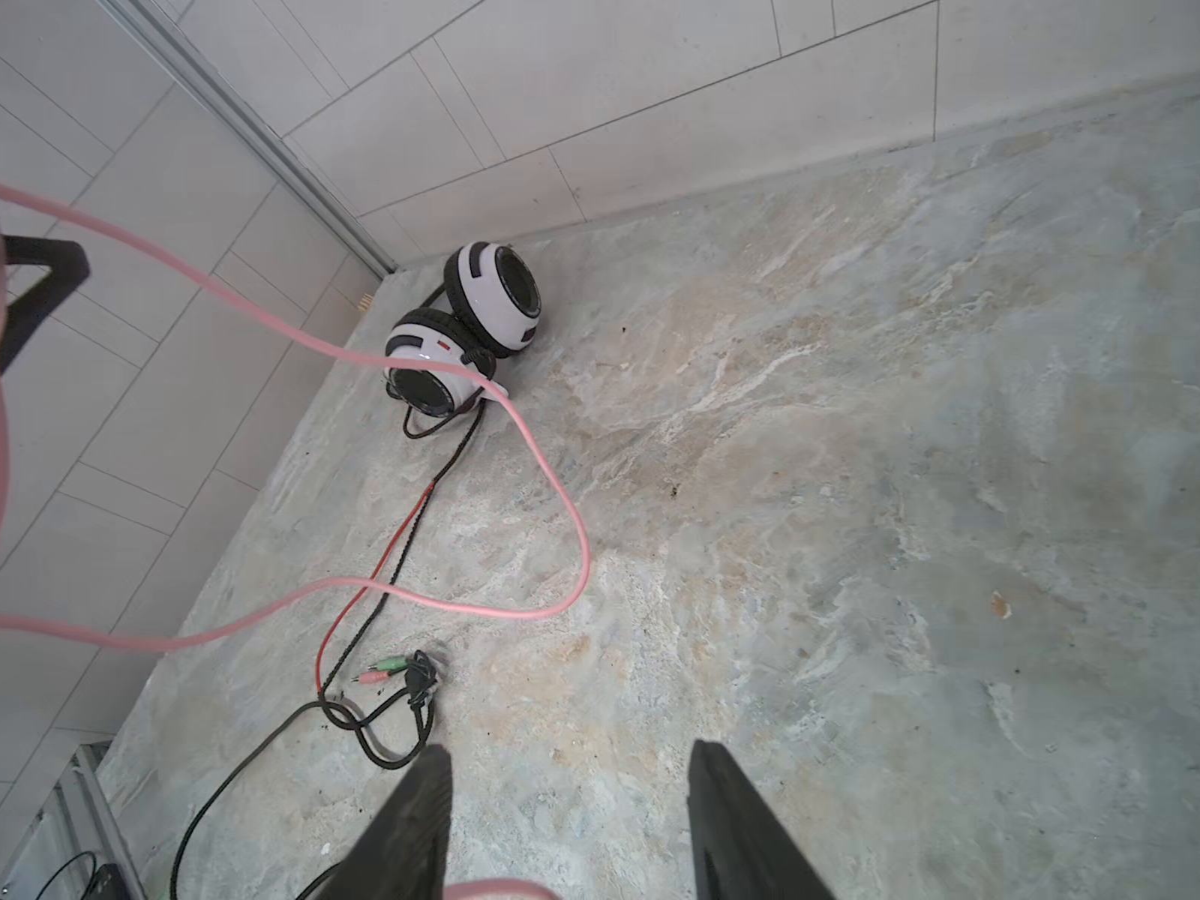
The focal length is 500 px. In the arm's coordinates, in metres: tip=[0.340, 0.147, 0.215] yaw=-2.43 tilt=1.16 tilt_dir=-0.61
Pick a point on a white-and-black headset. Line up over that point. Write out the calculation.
White-and-black headset: at (472, 335)
Where the gripper would land: (779, 830)
Offset right in the picture ~ -0.167 m
Offset up in the picture ~ 0.355 m
Picture right, in the arm's axes = (cos(yaw), sin(yaw)) = (cos(-2.43), sin(-2.43)) = (-0.757, -0.653)
Picture up, in the arm's axes = (-sin(yaw), cos(yaw)) = (0.653, -0.757)
Move = offset right * picture right + offset up * picture up = -0.167 * (-0.757, -0.653) + 0.355 * (0.653, -0.757) = (0.358, -0.160) m
Target = tip + move = (0.340, 0.147) + (0.358, -0.160) = (0.698, -0.013) m
Distance to move = sqrt(0.358**2 + (-0.160)**2) = 0.392 m
Lined up already (within 0.02 m)? 0.392 >= 0.02, so no
